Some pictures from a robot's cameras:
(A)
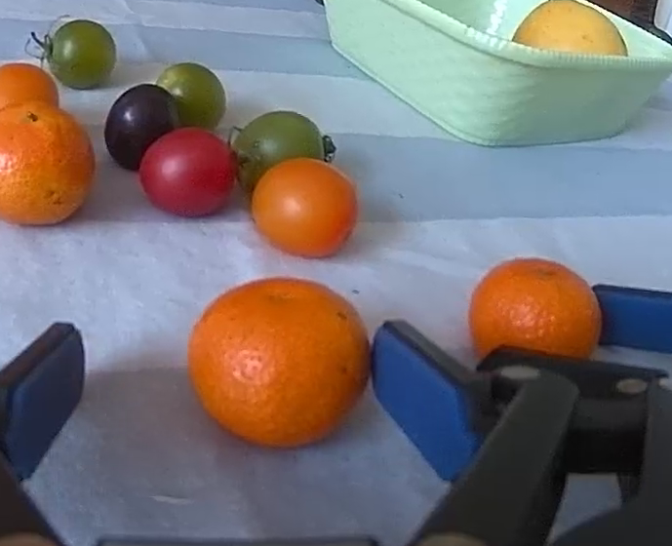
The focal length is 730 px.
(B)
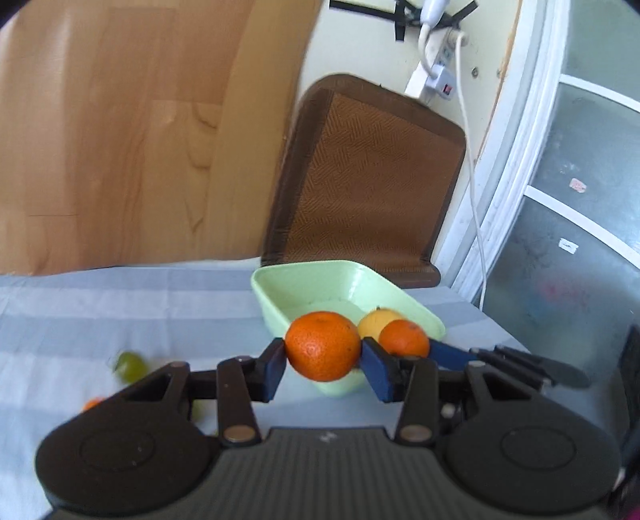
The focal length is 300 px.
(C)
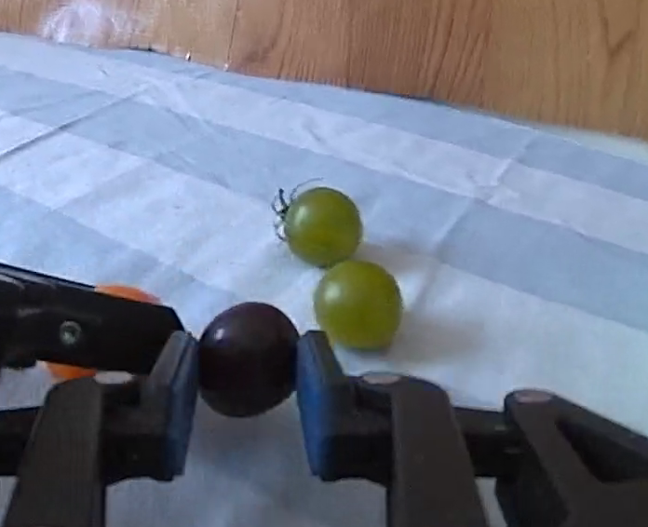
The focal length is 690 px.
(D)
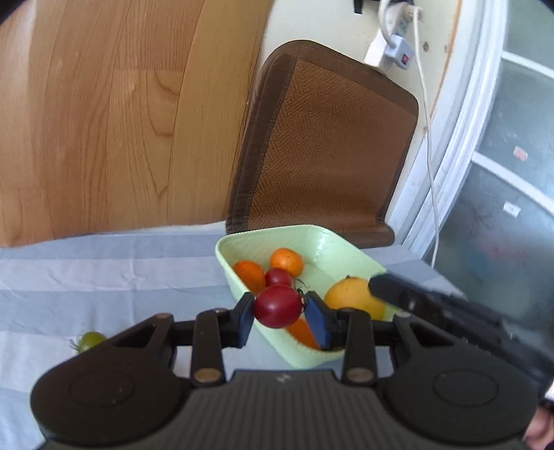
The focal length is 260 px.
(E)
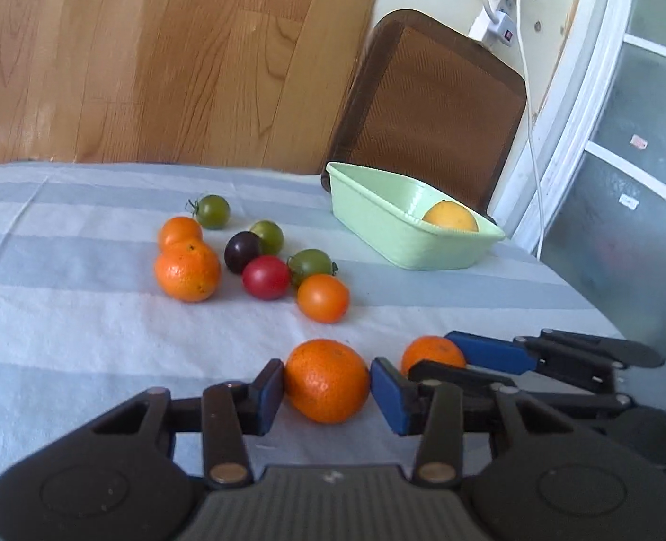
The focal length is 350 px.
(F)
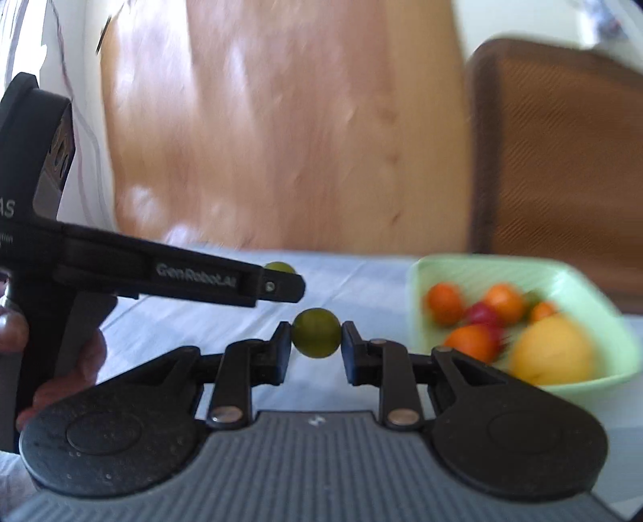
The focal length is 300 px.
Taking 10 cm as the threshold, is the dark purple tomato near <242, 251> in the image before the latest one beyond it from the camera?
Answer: yes
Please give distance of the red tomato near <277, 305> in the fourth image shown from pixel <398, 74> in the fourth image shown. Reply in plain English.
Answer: Roughly 46.8 cm in a straight line.
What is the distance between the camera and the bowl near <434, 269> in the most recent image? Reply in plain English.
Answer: About 26.4 cm.
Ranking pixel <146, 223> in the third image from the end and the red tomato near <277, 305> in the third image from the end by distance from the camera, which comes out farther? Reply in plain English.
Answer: Pixel <146, 223> in the third image from the end, I'd say.
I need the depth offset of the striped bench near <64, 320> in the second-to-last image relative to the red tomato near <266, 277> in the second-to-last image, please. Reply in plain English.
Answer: About -6.4 cm.
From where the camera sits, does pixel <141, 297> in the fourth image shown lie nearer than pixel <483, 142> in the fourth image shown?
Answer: yes
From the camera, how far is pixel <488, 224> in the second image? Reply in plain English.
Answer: About 57.4 cm from the camera.
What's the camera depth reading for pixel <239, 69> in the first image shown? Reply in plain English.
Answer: The camera is 33.3 cm from pixel <239, 69> in the first image shown.
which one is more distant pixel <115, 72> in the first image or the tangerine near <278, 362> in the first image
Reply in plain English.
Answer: Pixel <115, 72> in the first image is more distant.
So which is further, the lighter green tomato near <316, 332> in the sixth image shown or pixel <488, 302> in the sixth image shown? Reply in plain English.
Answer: Probably pixel <488, 302> in the sixth image shown.
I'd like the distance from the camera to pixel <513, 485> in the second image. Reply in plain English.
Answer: It's 3.8 cm away.
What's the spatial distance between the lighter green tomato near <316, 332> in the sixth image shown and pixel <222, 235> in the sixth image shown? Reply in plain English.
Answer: Estimated: 42.5 cm.
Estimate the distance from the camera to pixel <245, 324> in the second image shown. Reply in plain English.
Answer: Depth: 31.3 cm.
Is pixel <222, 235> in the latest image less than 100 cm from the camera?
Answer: yes
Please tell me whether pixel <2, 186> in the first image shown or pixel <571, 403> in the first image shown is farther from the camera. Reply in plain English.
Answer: Pixel <2, 186> in the first image shown sits farther back.
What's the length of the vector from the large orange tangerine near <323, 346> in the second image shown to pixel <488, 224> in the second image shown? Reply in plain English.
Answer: Just about 57.7 cm.
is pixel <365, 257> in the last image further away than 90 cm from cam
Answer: no
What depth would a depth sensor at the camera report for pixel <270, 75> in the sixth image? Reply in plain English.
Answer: About 37.3 cm.
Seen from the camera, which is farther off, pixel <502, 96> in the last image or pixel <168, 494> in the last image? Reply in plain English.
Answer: Pixel <502, 96> in the last image is further.
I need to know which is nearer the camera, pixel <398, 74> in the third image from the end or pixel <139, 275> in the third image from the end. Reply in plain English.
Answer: I'd say pixel <139, 275> in the third image from the end.
